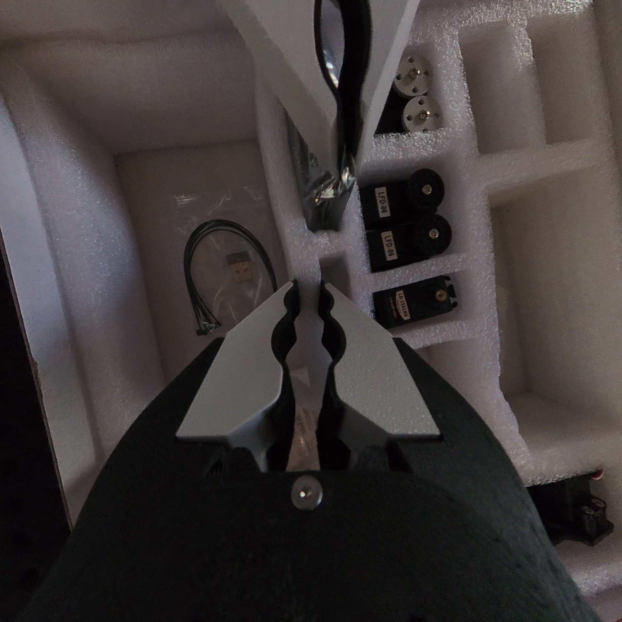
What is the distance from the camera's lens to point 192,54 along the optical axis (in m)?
0.122

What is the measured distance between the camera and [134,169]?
0.164m

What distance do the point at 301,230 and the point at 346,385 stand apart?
3.11 inches

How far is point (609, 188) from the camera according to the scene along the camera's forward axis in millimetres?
139

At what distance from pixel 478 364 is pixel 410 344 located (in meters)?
0.040

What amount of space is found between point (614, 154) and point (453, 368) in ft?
0.464

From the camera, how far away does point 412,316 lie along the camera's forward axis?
0.436 feet

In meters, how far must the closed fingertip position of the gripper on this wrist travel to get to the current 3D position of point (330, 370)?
0.078

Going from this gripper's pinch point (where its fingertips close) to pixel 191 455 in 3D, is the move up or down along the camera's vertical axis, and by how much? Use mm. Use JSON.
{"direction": "down", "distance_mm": 46}

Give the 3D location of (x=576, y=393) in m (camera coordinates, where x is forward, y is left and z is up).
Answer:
(0.164, -0.166, -0.052)

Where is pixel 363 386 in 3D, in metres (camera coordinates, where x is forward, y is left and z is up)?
(0.077, -0.016, -0.022)

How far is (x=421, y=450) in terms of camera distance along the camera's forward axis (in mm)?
61

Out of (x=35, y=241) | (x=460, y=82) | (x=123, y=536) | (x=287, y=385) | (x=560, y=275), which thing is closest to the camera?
(x=123, y=536)

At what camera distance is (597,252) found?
0.472 feet

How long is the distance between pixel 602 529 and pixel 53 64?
1.152 feet

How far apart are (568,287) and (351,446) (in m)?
0.174

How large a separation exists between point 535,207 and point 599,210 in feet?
0.093

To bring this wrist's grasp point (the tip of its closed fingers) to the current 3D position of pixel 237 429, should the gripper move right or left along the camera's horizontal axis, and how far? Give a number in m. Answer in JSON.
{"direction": "left", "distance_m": 0.017}

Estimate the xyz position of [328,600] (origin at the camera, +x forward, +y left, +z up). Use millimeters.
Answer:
(38, -3, -43)

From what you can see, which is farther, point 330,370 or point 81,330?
point 81,330

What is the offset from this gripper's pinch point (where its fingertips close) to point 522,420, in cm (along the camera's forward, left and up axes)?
(1.1, -13.4, -8.2)

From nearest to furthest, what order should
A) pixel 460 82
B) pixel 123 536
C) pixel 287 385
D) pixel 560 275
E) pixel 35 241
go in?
pixel 123 536 → pixel 287 385 → pixel 35 241 → pixel 460 82 → pixel 560 275

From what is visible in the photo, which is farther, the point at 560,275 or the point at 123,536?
the point at 560,275

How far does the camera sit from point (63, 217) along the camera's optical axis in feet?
0.351

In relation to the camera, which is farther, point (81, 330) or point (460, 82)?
point (460, 82)

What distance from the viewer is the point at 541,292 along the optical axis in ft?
0.567

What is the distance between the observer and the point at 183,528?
1.79 inches
